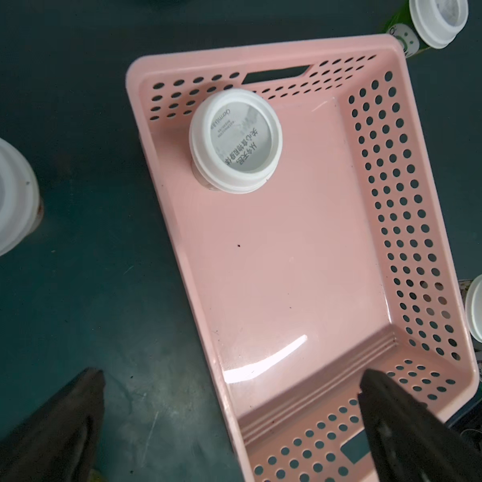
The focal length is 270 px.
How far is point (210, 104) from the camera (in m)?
0.185
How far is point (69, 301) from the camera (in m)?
0.222
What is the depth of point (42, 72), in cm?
21.9
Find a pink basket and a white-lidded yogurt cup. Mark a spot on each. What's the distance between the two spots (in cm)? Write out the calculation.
Pink basket: pixel (316, 265), depth ≈ 30.2 cm
White-lidded yogurt cup: pixel (235, 134), depth ≈ 19.6 cm
Difference in the image plane ≈ 13.5 cm
Depth difference = 30.2 - 19.6 = 10.6 cm
Straight-line distance = √(difference in the image plane² + depth difference²) = √(13.5² + 10.6²) = 17.2 cm
